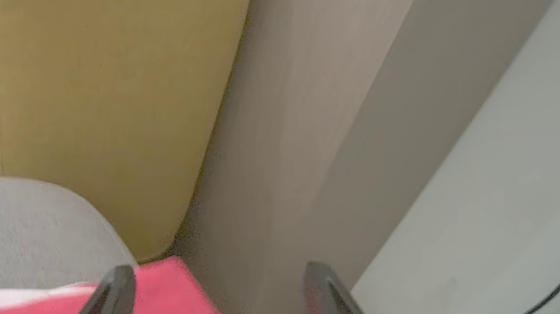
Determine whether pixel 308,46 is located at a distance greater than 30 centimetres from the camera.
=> Yes.
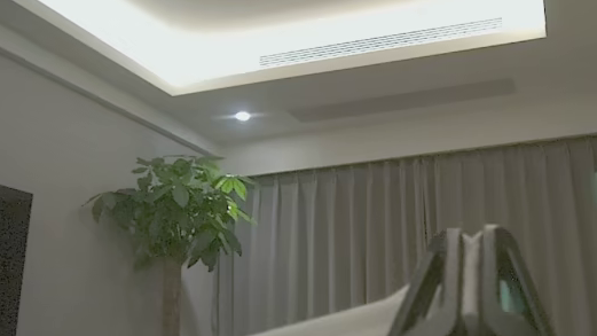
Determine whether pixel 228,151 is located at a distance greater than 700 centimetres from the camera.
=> No.
